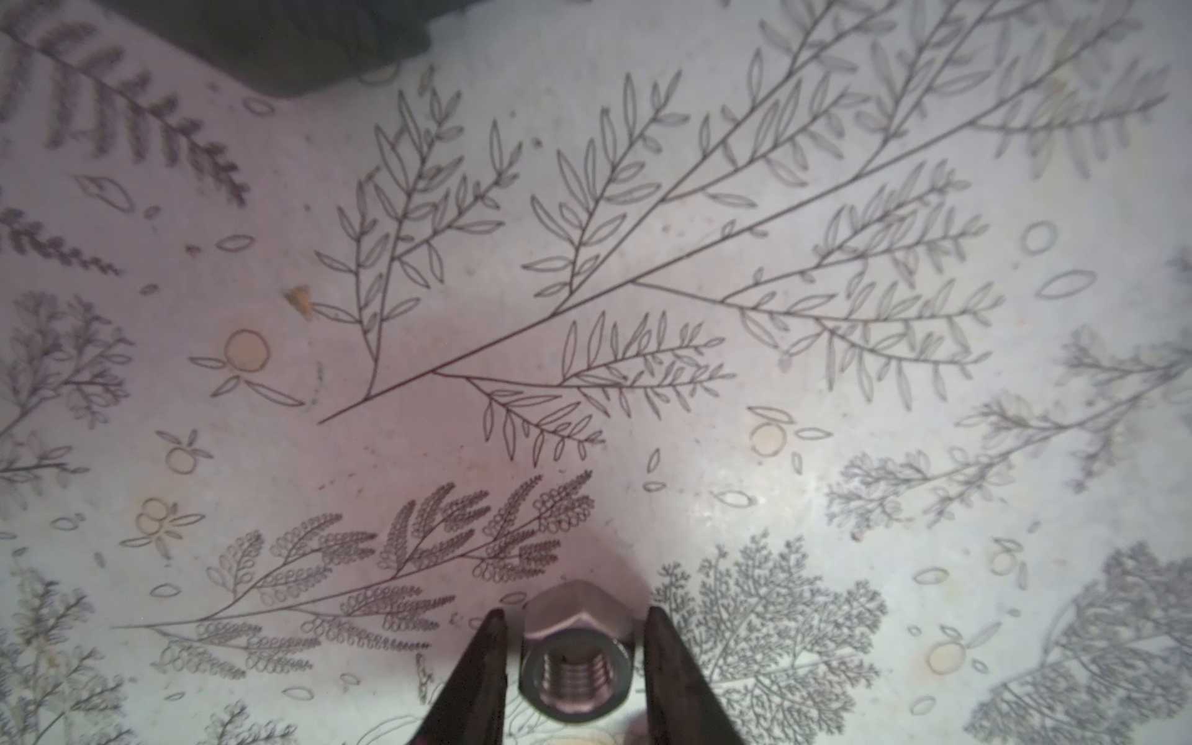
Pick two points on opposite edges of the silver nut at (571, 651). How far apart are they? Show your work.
True size ≈ 2.4 cm
Endpoints: (522, 648), (633, 655)
Size in pixels = sqrt((633 - 522)^2 + (655 - 648)^2) = 111 px
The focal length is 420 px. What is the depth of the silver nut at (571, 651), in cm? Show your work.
Distance = focal length * true size / size in pixels = 420 * 2.4 / 111 = 9.1 cm
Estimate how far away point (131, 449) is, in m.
0.087
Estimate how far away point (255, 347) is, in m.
0.083
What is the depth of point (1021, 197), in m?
0.080
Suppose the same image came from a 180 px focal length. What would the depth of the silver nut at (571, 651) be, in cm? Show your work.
Distance = focal length * true size / size in pixels = 180 * 2.4 / 111 = 3.9 cm
